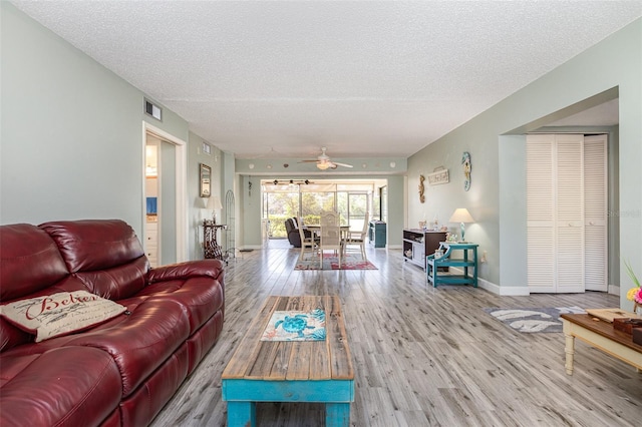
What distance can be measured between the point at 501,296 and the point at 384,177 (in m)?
5.80

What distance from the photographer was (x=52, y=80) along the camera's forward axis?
241cm

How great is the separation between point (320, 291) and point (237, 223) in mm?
4838

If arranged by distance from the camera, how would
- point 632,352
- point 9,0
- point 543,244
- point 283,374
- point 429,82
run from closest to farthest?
point 283,374
point 632,352
point 9,0
point 429,82
point 543,244

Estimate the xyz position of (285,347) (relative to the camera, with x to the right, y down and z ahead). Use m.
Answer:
(-0.18, 0.69, 1.60)

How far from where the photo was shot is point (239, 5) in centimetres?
211

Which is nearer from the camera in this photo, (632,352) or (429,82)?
(632,352)

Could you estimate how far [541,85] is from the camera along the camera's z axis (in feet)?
10.7

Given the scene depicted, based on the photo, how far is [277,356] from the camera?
1507 mm

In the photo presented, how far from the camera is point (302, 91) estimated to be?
3.63 meters

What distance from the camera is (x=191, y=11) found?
7.09ft

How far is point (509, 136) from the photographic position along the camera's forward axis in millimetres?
4035

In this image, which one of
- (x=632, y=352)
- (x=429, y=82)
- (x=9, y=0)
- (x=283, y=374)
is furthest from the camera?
(x=429, y=82)

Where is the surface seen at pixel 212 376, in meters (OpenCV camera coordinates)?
(-0.73, 1.09, 2.09)

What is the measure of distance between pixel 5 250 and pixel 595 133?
20.0 feet

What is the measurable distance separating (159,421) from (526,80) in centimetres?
431

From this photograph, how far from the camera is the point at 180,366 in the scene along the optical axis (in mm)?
1855

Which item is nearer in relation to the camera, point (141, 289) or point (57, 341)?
point (57, 341)

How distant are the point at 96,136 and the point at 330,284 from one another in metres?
3.39

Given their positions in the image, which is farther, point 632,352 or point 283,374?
point 632,352

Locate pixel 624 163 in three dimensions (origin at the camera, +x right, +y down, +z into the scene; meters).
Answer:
(2.31, -0.38, 2.38)

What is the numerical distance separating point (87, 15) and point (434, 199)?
574 cm

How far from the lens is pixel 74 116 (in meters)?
2.62
